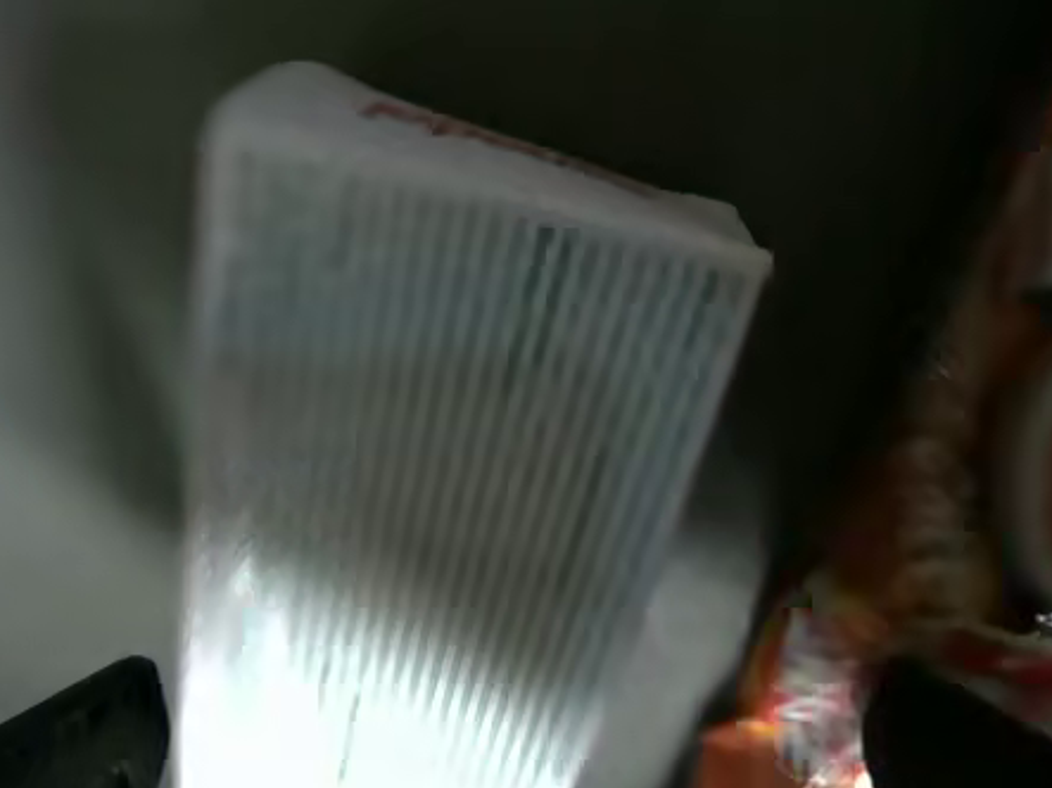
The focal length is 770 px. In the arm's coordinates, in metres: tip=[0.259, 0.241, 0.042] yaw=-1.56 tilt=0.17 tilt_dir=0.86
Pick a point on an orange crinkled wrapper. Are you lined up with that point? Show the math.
Orange crinkled wrapper: at (818, 736)
Where the gripper would land: (507, 699)
Gap right in the picture ≈ 0.039 m
Gap up in the picture ≈ -0.005 m
Picture right, in the arm's axes = (cos(yaw), sin(yaw)) = (cos(-1.56), sin(-1.56)) = (0.011, -1.000)
Picture up, in the arm's axes = (-sin(yaw), cos(yaw)) = (1.000, 0.011)
Move = gap right × picture right + gap up × picture up = 0.039 × (0.011, -1.000) + (-0.005) × (1.000, 0.011) = (-0.005, -0.039) m
New position = tip + move = (0.259, 0.241) + (-0.005, -0.039) = (0.254, 0.202) m
Length of the move = √((-0.005)² + (-0.039)²) = 0.039 m
Lined up (within 0.02 m)? 0.039 ≥ 0.02, so no
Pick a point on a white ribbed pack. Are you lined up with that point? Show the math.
White ribbed pack: at (464, 428)
Where the gripper would land: (507, 699)
Gap right in the picture ≈ -0.005 m
Gap up in the picture ≈ 0.037 m
Picture right, in the arm's axes = (cos(yaw), sin(yaw)) = (cos(-1.56), sin(-1.56)) = (0.011, -1.000)
Picture up, in the arm's axes = (-sin(yaw), cos(yaw)) = (1.000, 0.011)
Move = gap right × picture right + gap up × picture up = -0.005 × (0.011, -1.000) + 0.037 × (1.000, 0.011) = (0.037, 0.005) m
New position = tip + move = (0.259, 0.241) + (0.037, 0.005) = (0.296, 0.246) m
Length of the move = √(0.037² + 0.005²) = 0.037 m
Lined up (within 0.02 m)? 0.037 ≥ 0.02, so no
